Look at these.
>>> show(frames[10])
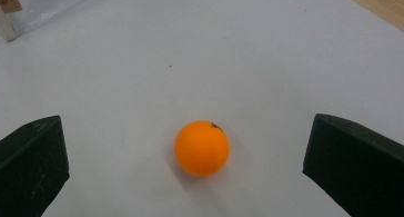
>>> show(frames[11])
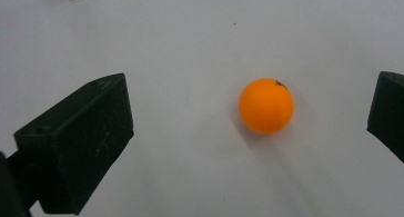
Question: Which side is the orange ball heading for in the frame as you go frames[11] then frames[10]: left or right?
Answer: left

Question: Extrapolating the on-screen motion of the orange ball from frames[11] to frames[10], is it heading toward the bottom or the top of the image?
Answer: the bottom

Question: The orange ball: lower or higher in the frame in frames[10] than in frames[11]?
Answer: lower

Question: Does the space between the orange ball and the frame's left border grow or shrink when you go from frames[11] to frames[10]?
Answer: shrink

